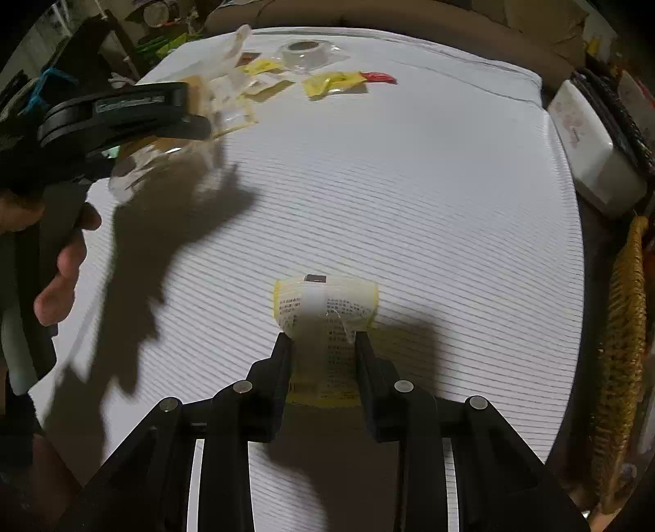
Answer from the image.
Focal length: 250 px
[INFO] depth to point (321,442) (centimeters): 13.2
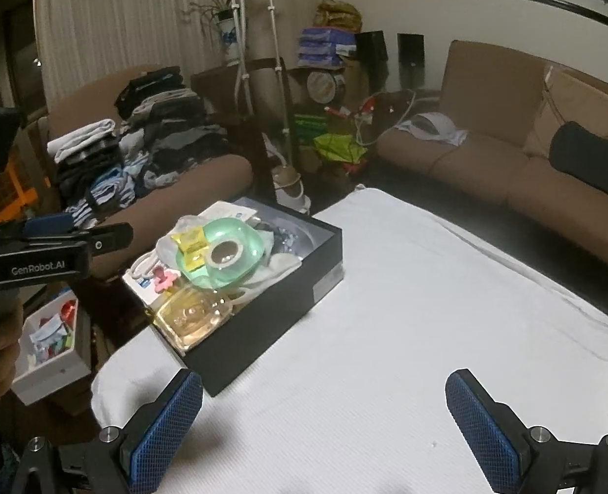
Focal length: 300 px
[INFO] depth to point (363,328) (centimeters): 49.1
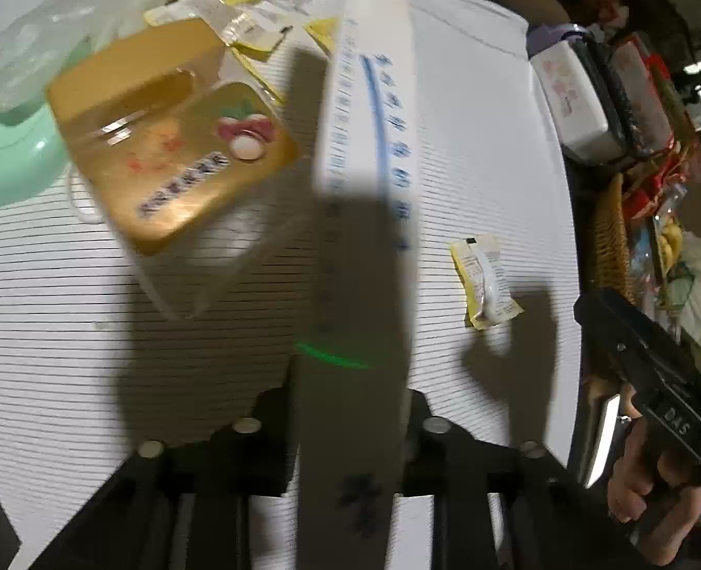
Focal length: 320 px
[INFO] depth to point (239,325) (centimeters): 18.4
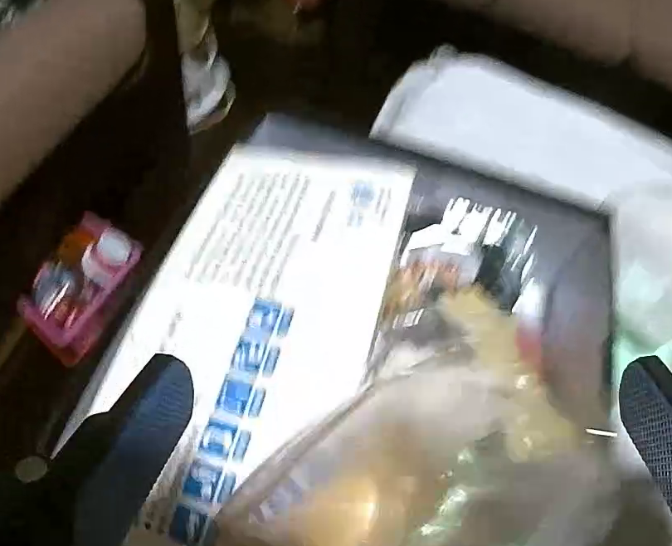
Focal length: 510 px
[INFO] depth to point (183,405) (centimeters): 10.9
